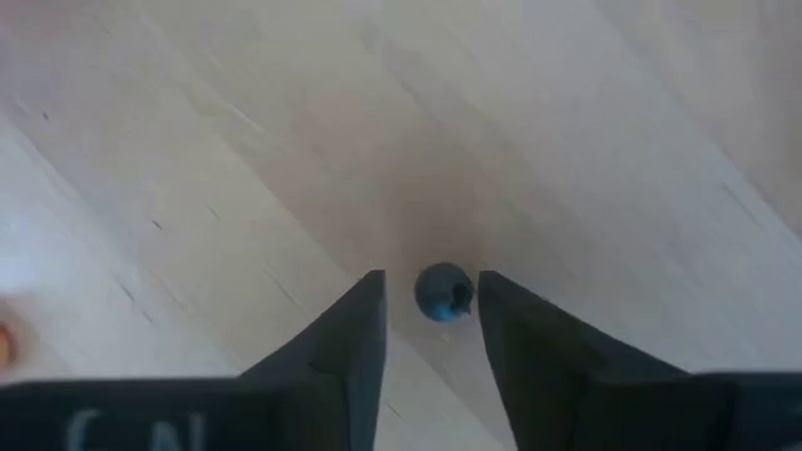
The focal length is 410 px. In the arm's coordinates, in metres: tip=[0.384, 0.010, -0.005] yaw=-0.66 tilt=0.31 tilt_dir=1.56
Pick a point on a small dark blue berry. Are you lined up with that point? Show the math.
Small dark blue berry: pixel (441, 291)
Spot straight below the gripper: (438, 292)
Error right in the image ~ 0.001 m
Error up in the image ~ 0.002 m
Image right, in the arm's axes = (cos(yaw), sin(yaw)) = (cos(-0.66), sin(-0.66)) = (0.790, -0.613)
Image up, in the arm's axes = (-sin(yaw), cos(yaw)) = (0.613, 0.790)
Move = error right * image right + error up * image up = 0.001 * (0.790, -0.613) + 0.002 * (0.613, 0.790) = (0.002, 0.001) m
New position = tip + move = (0.384, 0.010) + (0.002, 0.001) = (0.386, 0.011) m
Length of the move = sqrt(0.002**2 + 0.001**2) = 0.002 m
Lined up (within 0.02 m)? 0.002 < 0.02, so yes
